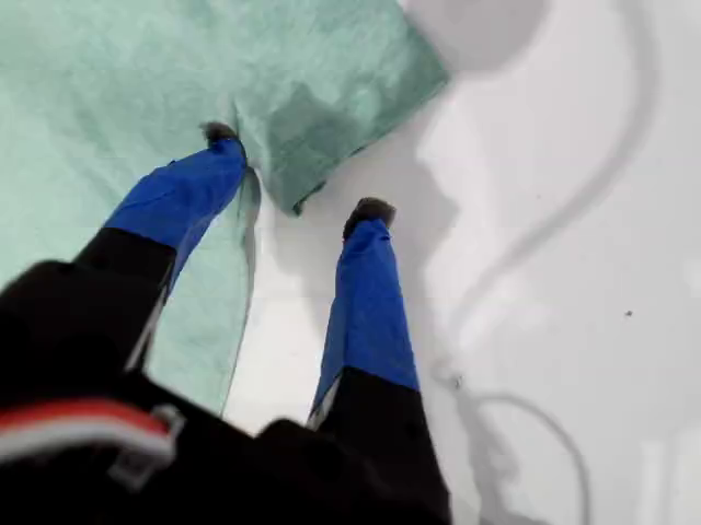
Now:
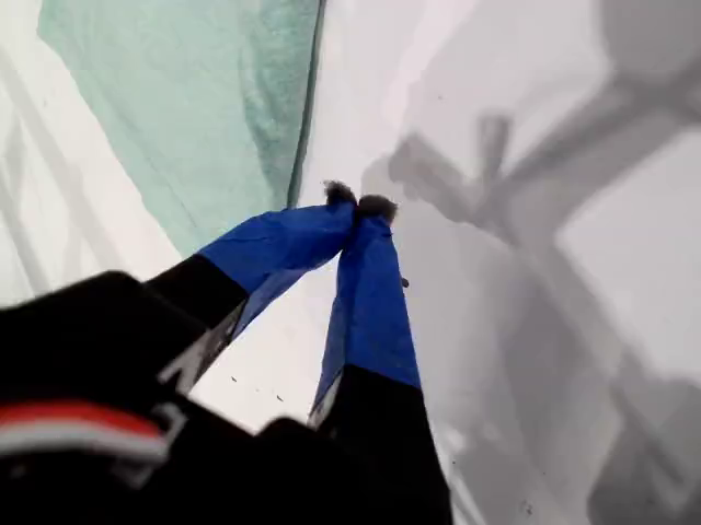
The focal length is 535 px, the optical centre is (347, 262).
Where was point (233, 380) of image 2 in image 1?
out of view
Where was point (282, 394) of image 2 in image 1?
out of view
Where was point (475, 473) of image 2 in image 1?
out of view
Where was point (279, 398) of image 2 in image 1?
out of view
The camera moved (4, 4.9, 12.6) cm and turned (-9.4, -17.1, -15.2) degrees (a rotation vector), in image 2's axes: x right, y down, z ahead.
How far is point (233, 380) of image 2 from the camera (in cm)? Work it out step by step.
Same point in image 1: out of view, so can't triangulate
Estimated depth ≈ 32.9 cm
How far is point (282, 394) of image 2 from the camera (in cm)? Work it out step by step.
Same point in image 1: out of view, so can't triangulate
Estimated depth ≈ 29.1 cm
